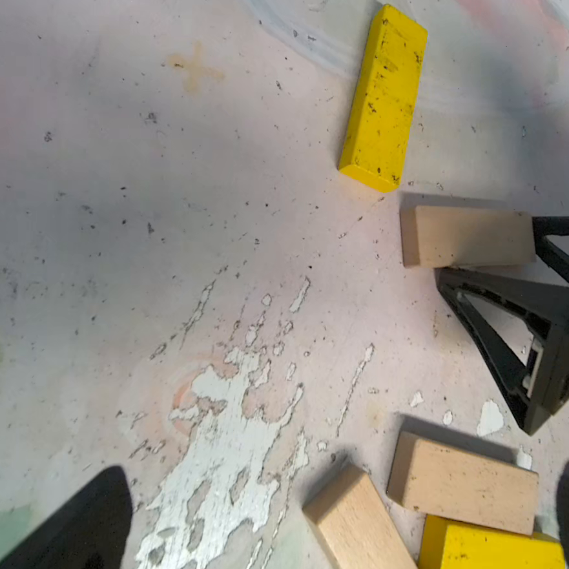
Estimate the physical length of the yellow block at (380,119) from the picture. Answer: Estimated 93 mm.
Tell me the width of the yellow block at (380,119) in the real world. Answer: I'd say 33 mm.
